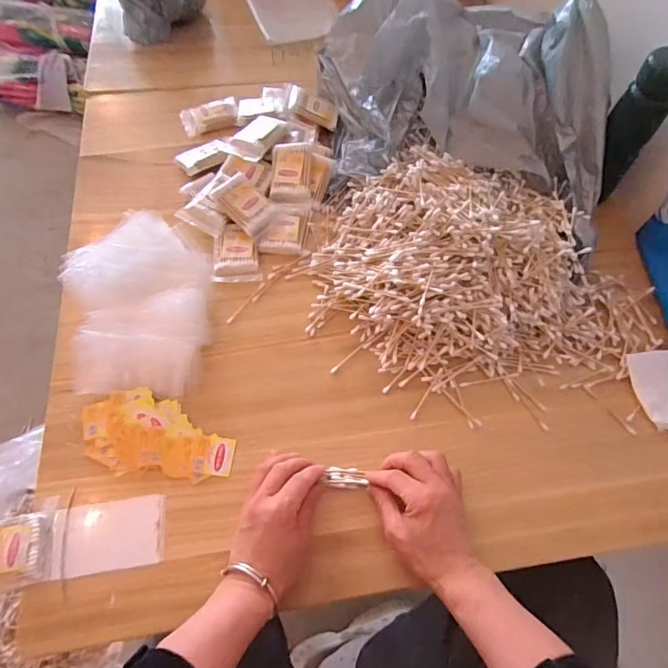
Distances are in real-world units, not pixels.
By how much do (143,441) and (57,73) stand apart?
59.02 inches

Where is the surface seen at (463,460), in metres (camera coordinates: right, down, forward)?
(0.132, 0.129, 0.462)

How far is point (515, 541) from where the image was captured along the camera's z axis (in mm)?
420

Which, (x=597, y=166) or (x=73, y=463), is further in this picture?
(x=597, y=166)

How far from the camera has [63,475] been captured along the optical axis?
0.464 meters

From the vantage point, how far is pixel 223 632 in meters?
0.331

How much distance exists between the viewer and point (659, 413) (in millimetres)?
482

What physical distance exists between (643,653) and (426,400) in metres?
0.575

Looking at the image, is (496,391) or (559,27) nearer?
(496,391)

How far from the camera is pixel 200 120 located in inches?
26.19

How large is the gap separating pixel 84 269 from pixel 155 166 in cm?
24.0

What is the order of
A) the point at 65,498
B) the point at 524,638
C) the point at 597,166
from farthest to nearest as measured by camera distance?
the point at 597,166
the point at 65,498
the point at 524,638

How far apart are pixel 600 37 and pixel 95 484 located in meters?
0.755

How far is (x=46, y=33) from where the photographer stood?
141.1cm

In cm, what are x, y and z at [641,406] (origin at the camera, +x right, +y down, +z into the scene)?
(32.9, 7.8, 48.8)

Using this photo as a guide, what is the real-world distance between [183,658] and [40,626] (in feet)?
0.565

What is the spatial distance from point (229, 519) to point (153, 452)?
10.1 cm

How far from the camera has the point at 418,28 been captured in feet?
1.798

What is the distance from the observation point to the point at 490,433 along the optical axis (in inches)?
18.71

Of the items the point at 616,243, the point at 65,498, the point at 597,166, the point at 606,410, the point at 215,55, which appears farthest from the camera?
the point at 215,55

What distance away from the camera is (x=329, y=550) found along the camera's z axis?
0.433 m

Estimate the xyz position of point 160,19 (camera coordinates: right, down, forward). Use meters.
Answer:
(-0.294, -0.529, 0.774)

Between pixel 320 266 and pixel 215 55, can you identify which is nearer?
pixel 320 266
